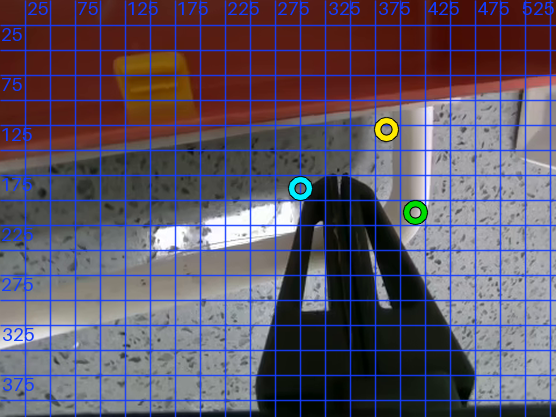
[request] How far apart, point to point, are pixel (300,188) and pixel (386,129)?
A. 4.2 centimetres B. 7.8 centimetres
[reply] A
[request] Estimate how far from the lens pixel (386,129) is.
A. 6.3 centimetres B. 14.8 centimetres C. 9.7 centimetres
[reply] B
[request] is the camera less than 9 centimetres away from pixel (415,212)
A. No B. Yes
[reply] A
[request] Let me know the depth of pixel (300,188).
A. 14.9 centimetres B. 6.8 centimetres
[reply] A
